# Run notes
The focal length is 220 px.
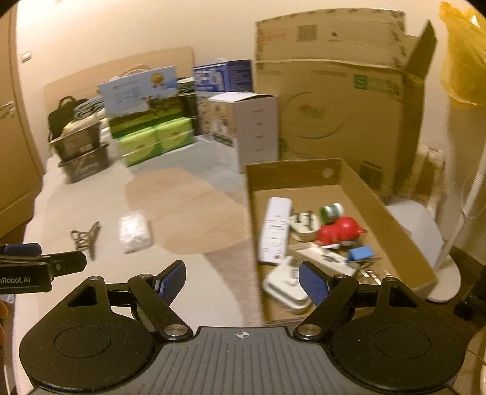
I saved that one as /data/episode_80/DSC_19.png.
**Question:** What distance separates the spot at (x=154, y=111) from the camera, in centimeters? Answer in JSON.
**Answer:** {"result_cm": 69.8}

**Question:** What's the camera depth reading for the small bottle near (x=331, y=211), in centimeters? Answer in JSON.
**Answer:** {"result_cm": 36.3}

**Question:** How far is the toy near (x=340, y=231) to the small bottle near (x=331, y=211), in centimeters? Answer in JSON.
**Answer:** {"result_cm": 6.0}

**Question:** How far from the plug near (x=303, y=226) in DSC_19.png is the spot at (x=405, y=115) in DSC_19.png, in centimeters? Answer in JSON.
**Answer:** {"result_cm": 29.0}

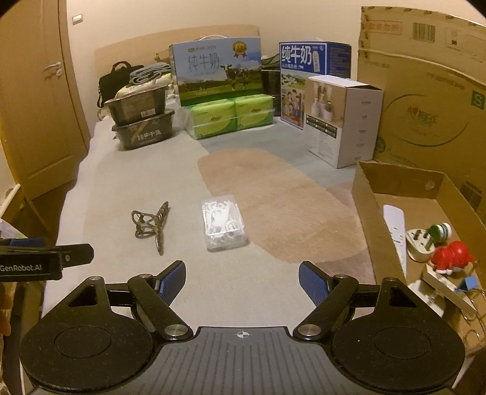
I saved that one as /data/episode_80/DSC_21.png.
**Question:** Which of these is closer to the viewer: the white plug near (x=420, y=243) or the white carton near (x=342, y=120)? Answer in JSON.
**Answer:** {"result": "white plug"}

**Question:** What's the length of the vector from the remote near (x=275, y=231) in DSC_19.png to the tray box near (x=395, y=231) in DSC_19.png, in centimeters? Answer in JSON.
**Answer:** {"result_cm": 18.8}

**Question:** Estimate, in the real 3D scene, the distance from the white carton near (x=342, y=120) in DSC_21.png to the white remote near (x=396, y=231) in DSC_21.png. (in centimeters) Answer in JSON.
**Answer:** {"result_cm": 24.1}

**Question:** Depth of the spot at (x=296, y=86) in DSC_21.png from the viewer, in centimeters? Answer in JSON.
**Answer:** {"result_cm": 58.6}

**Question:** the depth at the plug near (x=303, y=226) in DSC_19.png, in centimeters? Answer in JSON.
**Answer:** {"result_cm": 35.0}

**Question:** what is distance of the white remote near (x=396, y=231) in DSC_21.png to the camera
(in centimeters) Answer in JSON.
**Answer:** {"result_cm": 27.7}

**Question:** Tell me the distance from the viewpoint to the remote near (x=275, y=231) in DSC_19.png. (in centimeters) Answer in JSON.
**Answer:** {"result_cm": 35.4}

